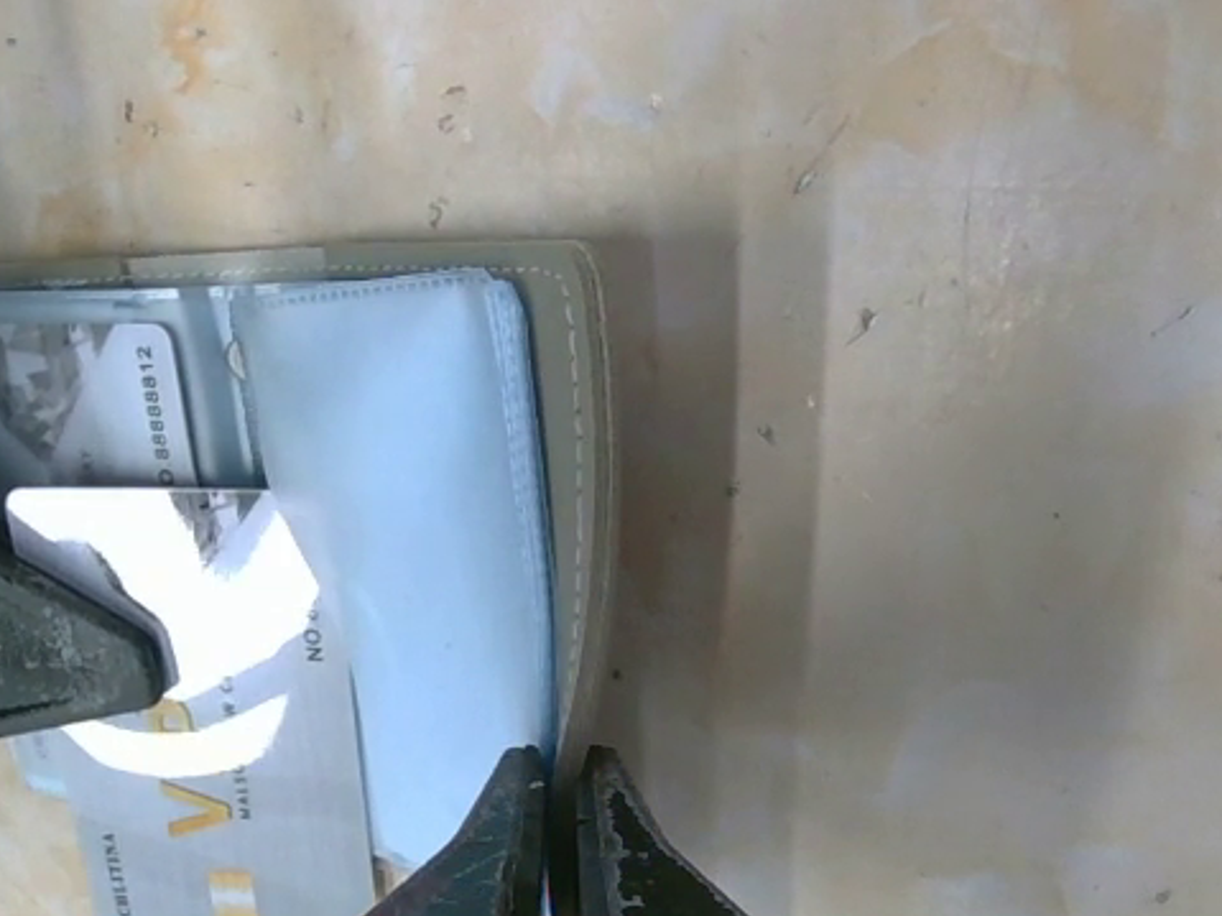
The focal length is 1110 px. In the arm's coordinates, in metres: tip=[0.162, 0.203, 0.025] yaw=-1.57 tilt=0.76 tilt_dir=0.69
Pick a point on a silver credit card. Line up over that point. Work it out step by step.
Silver credit card: at (218, 787)
Where the gripper would land: (618, 731)
Gap right in the image ≈ -0.070 m
Gap up in the image ≈ -0.021 m
Image right, in the arm's axes = (cos(yaw), sin(yaw)) = (cos(-1.57), sin(-1.57)) = (0.001, -1.000)
Image up, in the arm's axes = (-sin(yaw), cos(yaw)) = (1.000, 0.001)
Move = gap right * image right + gap up * image up = -0.070 * (0.001, -1.000) + (-0.021) * (1.000, 0.001) = (-0.021, 0.070) m
Target = tip + move = (0.162, 0.203) + (-0.021, 0.070) = (0.141, 0.273) m
Length of the move = sqrt((-0.021)^2 + 0.070^2) = 0.073 m
Lined up before moving (within 0.02 m)? 0.073 >= 0.02, so no
